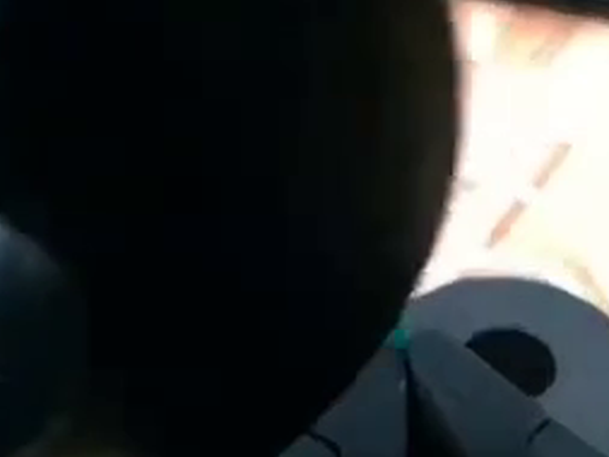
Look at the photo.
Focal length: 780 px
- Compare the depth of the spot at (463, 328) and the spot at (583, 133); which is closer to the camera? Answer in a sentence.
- The nearer to the camera, of the spot at (463, 328) and the spot at (583, 133), is the spot at (463, 328).
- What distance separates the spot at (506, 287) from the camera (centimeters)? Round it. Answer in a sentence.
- Relative to the camera, the spot at (506, 287) sits at a depth of 22 cm.
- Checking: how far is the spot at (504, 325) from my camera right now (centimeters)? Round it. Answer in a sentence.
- From the viewpoint of this photo, the spot at (504, 325) is 21 cm away.
